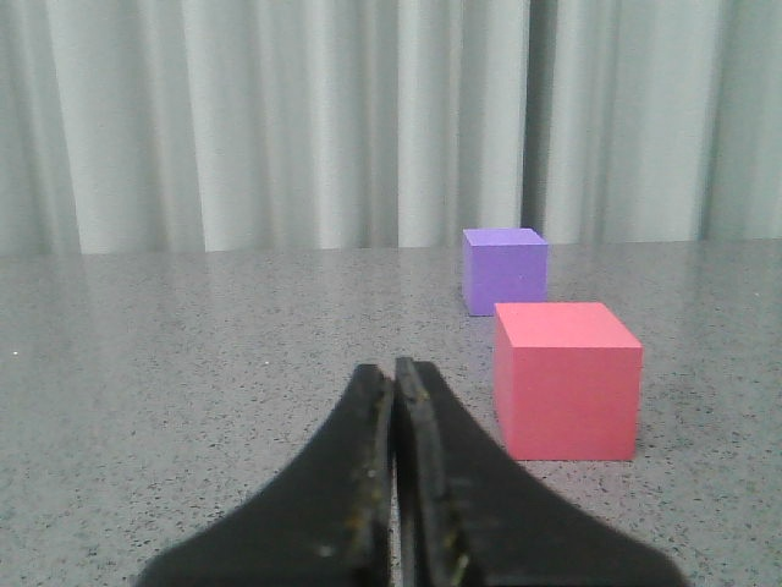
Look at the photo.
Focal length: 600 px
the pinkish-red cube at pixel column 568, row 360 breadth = 7 cm
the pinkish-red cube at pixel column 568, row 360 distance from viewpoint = 28 cm
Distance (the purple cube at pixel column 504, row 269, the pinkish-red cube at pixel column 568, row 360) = 20 cm
